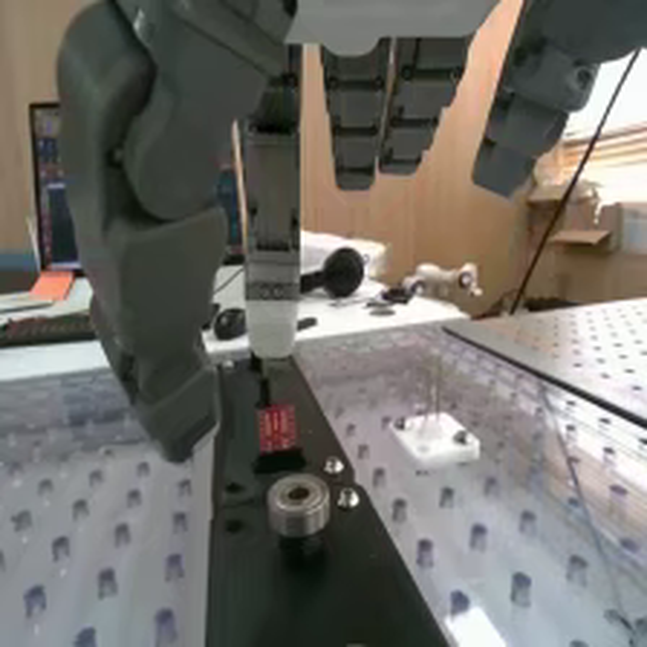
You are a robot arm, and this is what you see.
Input: When you look at this picture and think about how far things are from the camera, which would you say is nearer, the bearing at <301, 501> or point <558, 388>? Use a full sentence.
Output: When the bearing at <301, 501> and point <558, 388> are compared by distance to the camera, the closer is the bearing at <301, 501>.
Input: How do point <24, 189> and point <475, 466> compare, which is closer to the camera? Use a full sentence.
Output: Between point <24, 189> and point <475, 466>, the one that comes first in depth is point <475, 466>.
Input: Is it point <498, 423> or point <350, 509> that's farther from the camera? Use a full sentence.
Output: Depth comparison of point <498, 423> and point <350, 509>: the farther is point <498, 423>.
Input: So how far away from us is point <374, 232> in this picture in cm? Use a full sentence.
Output: Along the camera's viewing axis, point <374, 232> is 259.1 centimeters out.
Input: For the log: distance between the bearing at <301, 501> and point <24, 189> in cm? Use a full sentence.
Output: The distance separating the bearing at <301, 501> and point <24, 189> is roughly 272.4 centimeters.
Input: Distance of point <310, 478> from the lens in cm? Use a full sentence.
Output: The camera sees point <310, 478> at a depth of 15.7 centimeters.
Input: Checking: how far is point <310, 478> from point <498, 423> in cm? Tell me briefly.
Output: Straight-line distance, point <310, 478> to point <498, 423>: 14.2 centimeters.
